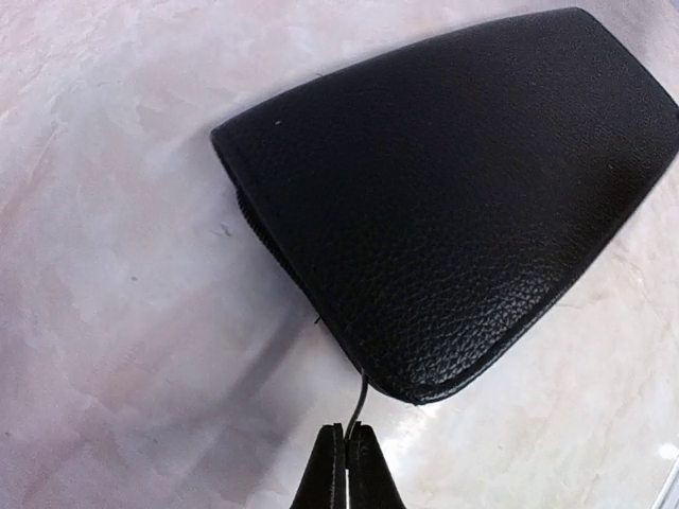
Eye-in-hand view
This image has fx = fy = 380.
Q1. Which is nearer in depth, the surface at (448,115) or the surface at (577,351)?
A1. That would be the surface at (448,115).

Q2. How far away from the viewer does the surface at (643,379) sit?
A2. Roughly 15.2cm from the viewpoint.

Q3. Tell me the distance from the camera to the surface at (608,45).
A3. 16.0cm.

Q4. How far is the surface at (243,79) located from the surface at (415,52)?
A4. Approximately 6.8cm.

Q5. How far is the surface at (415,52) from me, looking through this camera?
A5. Estimated at 12.7cm.

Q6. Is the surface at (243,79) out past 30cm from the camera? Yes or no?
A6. no

